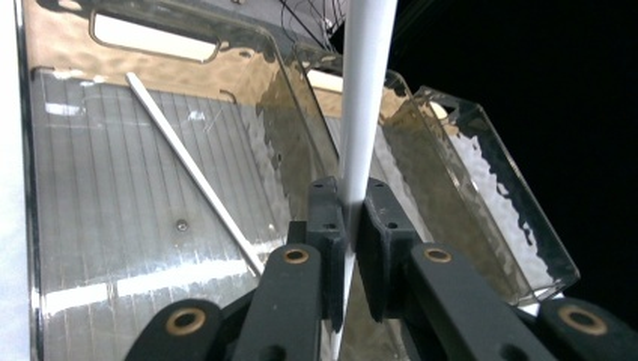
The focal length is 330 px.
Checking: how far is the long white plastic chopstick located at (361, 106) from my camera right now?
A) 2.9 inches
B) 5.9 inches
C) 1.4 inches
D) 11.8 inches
A
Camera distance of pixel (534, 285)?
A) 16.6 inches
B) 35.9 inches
A
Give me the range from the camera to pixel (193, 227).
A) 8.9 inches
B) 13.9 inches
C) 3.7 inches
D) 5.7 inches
A
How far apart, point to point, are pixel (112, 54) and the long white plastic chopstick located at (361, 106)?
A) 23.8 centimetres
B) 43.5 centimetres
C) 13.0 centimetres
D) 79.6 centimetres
A
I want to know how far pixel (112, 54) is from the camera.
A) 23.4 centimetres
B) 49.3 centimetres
A
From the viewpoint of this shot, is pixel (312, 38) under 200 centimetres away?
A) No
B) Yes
B
